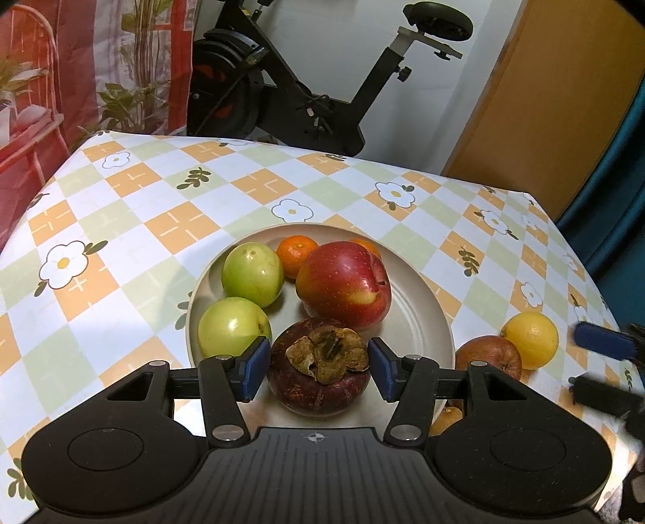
Q1. How far does pixel (543,123) lie from the point of view of this shot? Use millimetres.
A1. 434

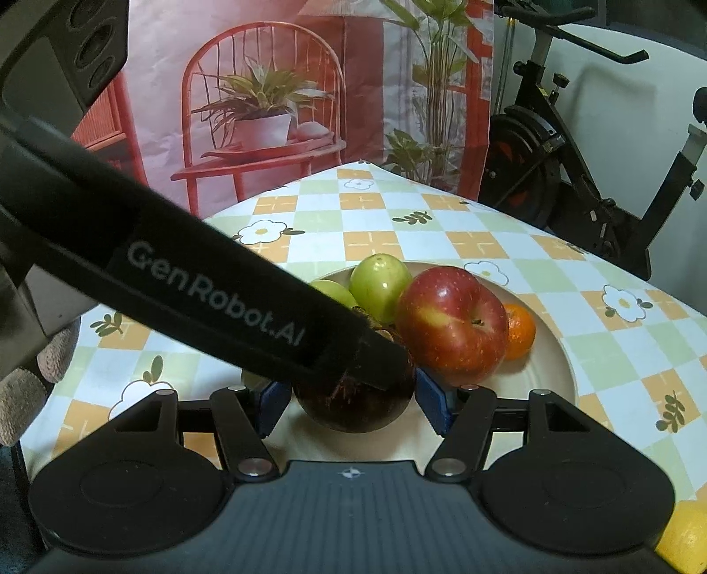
Q2. How far does pixel (173,379) lie from the point of view of this shot? Use millimetres.
A2. 198

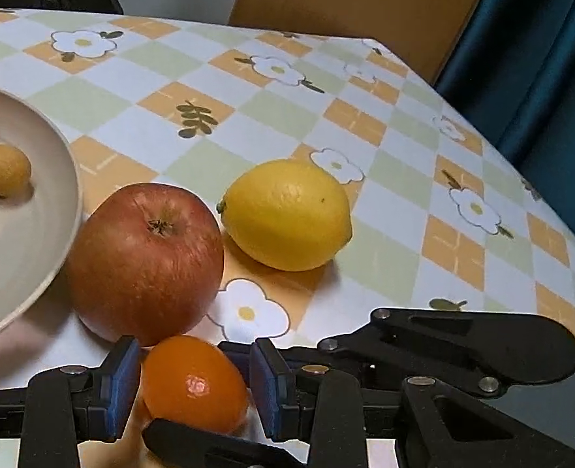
Q3. How far does pixel (126,234) lie from the point of view of this shot? Use millimetres.
A3. 164

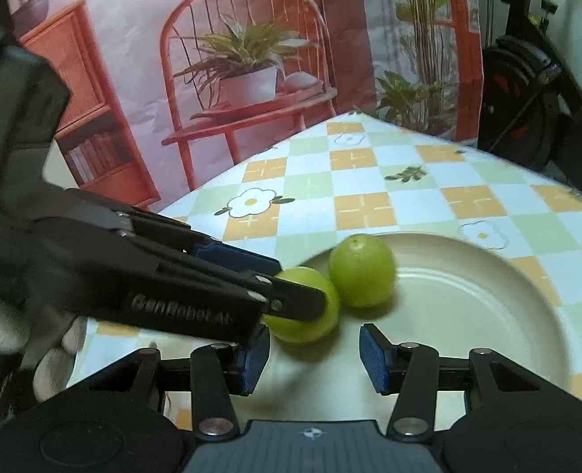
Q4. How far does pixel (129,151) lie from the point of view of this shot? Use millimetres.
A4. 746

